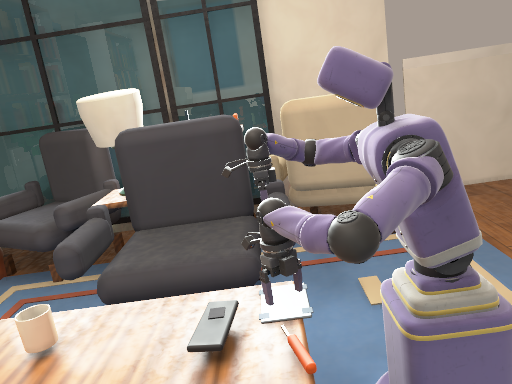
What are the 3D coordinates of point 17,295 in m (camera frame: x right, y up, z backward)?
(-1.537, -0.667, -2.774)

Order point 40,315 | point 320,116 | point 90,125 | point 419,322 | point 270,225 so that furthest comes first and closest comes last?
1. point 320,116
2. point 90,125
3. point 40,315
4. point 419,322
5. point 270,225

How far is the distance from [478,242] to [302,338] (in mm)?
469

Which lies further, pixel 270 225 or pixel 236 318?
pixel 236 318

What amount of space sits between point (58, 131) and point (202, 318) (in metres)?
2.982

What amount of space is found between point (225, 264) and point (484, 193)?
99.95 inches

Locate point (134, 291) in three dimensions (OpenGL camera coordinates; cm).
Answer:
(-51.6, -42.3, -183.0)

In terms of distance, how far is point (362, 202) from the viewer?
70.7 cm

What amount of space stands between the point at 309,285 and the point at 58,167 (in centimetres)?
221.5

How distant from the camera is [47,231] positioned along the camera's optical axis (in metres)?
2.791

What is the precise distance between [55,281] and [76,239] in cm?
113.4

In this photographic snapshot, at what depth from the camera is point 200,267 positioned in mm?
1829

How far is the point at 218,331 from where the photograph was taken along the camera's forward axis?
41.83 inches

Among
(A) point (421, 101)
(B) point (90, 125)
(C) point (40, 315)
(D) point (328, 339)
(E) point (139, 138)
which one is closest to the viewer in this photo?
(C) point (40, 315)

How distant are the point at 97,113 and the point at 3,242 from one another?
132.8cm

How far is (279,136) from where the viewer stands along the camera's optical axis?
1.233 metres

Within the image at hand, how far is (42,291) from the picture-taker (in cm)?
277.7

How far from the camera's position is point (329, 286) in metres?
2.274

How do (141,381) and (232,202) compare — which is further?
(232,202)

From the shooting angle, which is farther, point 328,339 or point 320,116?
point 320,116

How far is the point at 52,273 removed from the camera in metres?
2.869

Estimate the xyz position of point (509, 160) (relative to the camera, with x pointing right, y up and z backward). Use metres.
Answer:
(2.158, 0.268, -3.665)

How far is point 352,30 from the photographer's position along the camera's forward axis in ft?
11.364
